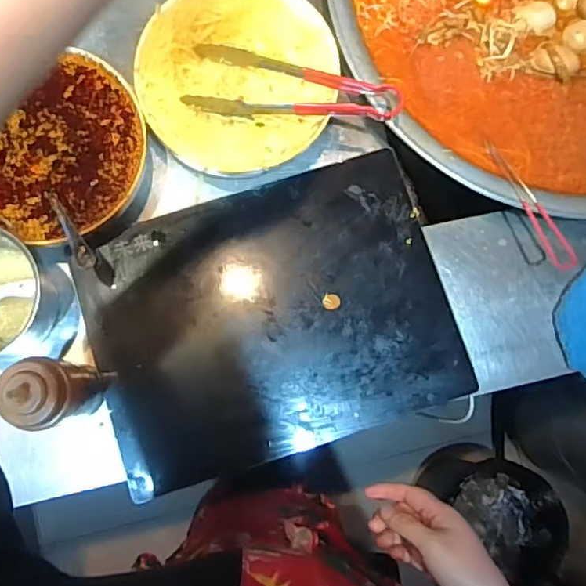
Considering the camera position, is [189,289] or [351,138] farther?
[351,138]

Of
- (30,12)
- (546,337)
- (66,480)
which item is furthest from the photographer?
(546,337)

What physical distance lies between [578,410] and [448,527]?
0.72 meters

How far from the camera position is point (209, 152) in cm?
63.4

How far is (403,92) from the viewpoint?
2.156 ft

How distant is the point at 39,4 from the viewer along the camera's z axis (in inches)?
9.62

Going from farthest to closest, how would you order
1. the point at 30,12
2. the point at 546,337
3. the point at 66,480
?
the point at 546,337, the point at 66,480, the point at 30,12

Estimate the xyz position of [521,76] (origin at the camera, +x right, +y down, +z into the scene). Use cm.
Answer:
(26.3, -25.2, 67.4)

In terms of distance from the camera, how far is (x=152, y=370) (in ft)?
1.99

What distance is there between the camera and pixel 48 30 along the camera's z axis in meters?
0.26

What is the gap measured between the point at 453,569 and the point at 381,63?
0.53 m

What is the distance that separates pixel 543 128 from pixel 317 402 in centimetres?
40.6

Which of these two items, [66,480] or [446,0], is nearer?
[66,480]

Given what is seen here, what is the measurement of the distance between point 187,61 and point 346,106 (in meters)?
0.19

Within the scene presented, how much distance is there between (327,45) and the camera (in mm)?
629

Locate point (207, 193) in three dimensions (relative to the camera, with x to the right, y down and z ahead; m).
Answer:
(-0.104, -0.119, 0.660)

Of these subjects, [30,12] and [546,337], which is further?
[546,337]

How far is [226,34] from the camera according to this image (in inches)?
24.87

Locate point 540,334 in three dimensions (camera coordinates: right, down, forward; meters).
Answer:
(0.284, 0.049, 0.670)

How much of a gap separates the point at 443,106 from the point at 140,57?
349 mm

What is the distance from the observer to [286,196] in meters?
0.64

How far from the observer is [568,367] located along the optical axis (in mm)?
670

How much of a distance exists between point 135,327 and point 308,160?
285 mm
